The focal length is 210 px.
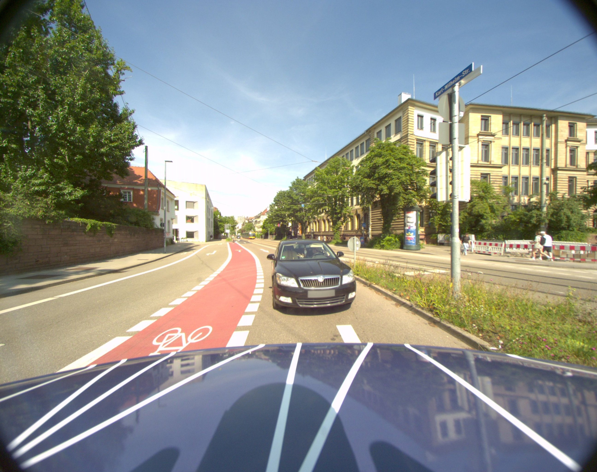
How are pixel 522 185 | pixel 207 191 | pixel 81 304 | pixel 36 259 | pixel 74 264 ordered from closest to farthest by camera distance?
1. pixel 81 304
2. pixel 36 259
3. pixel 74 264
4. pixel 522 185
5. pixel 207 191

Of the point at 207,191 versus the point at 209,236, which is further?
the point at 209,236

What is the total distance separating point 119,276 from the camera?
9824 millimetres

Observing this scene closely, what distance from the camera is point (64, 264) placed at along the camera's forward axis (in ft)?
35.3

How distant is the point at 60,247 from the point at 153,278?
618cm

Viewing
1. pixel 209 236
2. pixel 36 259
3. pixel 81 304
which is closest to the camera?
pixel 81 304

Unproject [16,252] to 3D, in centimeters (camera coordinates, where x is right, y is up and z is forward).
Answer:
(-1135, -58, 841)

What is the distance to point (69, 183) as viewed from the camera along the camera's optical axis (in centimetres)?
1333

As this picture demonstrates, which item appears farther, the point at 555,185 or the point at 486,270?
the point at 555,185

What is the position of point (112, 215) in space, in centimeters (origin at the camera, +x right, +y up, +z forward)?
(-1623, 198, 1823)

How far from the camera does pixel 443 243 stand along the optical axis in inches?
1053

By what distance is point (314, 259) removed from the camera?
18.6 ft

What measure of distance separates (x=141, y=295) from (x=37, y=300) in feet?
9.38

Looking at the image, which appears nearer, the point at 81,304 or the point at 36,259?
the point at 81,304

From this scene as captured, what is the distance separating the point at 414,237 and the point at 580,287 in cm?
1482

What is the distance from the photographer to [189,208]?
48866 mm

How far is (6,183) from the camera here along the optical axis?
11491 millimetres

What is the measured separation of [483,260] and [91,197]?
94.4ft

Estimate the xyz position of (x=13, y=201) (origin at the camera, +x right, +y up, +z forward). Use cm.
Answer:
(-1233, 158, 903)

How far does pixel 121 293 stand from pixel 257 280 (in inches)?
167

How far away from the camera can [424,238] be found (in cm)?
2888

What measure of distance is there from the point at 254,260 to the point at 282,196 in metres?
51.3

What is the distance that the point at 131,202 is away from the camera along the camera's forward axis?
26.2 m
